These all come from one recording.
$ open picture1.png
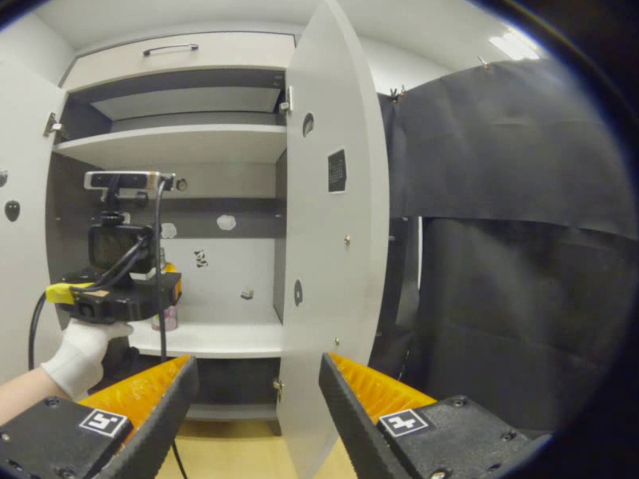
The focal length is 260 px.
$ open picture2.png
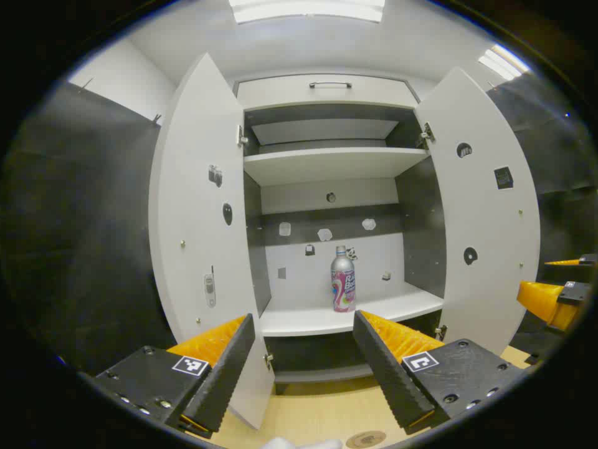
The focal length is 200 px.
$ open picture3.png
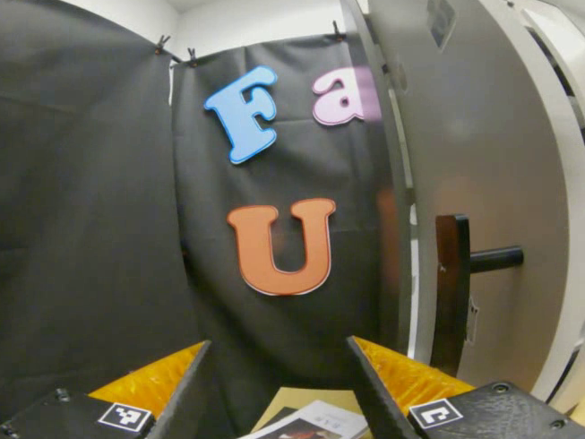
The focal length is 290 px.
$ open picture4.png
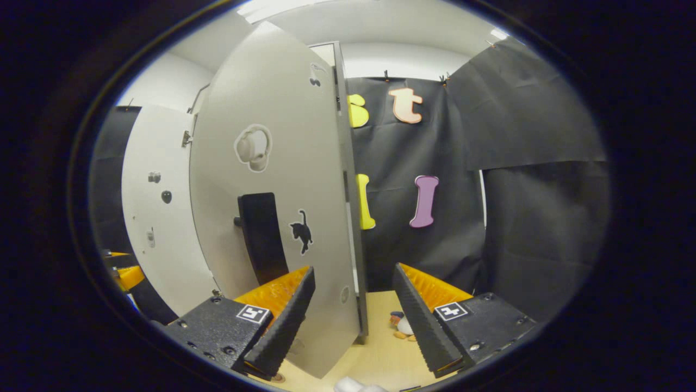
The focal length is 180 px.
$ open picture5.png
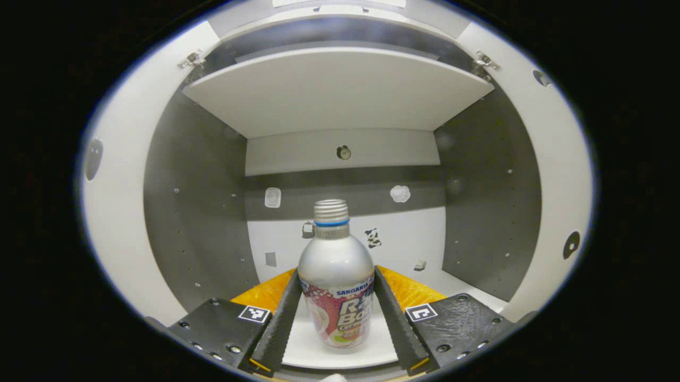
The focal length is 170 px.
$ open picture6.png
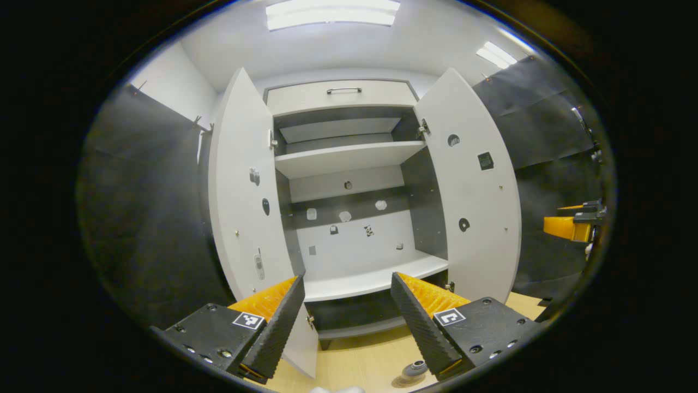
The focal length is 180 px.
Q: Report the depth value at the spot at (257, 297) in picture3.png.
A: 84.1 centimetres
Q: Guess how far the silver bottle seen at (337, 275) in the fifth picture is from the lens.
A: 9.8 centimetres
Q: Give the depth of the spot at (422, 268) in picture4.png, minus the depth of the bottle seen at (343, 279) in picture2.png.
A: 40.8 centimetres
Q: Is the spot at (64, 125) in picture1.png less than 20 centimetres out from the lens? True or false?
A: false
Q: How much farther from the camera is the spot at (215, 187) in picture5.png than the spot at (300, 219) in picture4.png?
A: 3.6 centimetres
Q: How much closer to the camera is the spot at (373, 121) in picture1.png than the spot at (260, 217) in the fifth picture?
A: 16.5 centimetres
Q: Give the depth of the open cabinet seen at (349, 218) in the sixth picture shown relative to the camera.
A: 68.6 centimetres
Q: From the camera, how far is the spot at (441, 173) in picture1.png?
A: 94.4 centimetres
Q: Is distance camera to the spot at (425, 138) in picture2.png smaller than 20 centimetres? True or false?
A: false
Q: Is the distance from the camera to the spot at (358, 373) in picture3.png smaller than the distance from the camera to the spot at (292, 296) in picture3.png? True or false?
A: true
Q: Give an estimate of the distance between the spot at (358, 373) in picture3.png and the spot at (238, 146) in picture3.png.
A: 83.2 centimetres
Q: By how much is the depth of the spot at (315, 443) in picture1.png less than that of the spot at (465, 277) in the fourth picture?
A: 58.8 centimetres
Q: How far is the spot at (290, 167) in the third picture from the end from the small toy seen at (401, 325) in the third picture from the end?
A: 62.3 centimetres
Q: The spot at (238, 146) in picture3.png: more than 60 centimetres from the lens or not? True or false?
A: true
